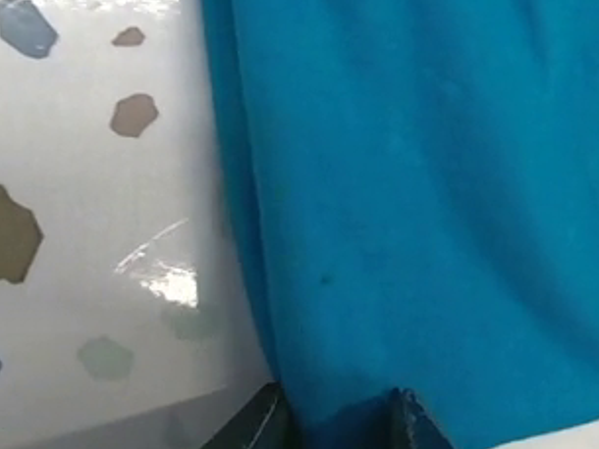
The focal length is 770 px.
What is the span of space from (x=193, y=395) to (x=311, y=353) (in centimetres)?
2.3

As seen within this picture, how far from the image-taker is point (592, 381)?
0.18 meters

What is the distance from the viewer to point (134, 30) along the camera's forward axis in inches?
5.13

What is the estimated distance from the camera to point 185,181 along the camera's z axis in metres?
0.14

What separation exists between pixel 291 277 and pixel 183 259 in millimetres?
20

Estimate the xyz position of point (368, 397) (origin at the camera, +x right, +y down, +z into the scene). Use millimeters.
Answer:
(14, 35, 153)

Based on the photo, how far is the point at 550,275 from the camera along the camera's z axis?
0.556 feet

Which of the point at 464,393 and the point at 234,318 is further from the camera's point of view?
the point at 464,393

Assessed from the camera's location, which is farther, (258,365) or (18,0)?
(258,365)

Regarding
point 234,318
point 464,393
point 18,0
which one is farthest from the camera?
point 464,393

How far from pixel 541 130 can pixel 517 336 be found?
47mm

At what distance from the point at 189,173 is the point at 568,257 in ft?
0.29

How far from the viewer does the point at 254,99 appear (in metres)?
0.14

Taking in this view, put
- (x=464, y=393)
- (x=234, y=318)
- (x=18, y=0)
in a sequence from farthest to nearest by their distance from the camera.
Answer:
(x=464, y=393) → (x=234, y=318) → (x=18, y=0)

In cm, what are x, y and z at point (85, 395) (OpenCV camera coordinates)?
(-3.6, 2.9, 13.3)

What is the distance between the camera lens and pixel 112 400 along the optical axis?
135 millimetres

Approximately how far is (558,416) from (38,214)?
129 mm

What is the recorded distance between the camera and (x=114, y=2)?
0.13 metres

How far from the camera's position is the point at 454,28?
5.88 inches

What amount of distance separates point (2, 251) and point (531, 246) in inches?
4.15

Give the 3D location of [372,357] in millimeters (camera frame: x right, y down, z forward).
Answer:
(15, 27, 152)

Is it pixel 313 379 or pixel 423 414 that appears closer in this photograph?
pixel 423 414

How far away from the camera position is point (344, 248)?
147 millimetres
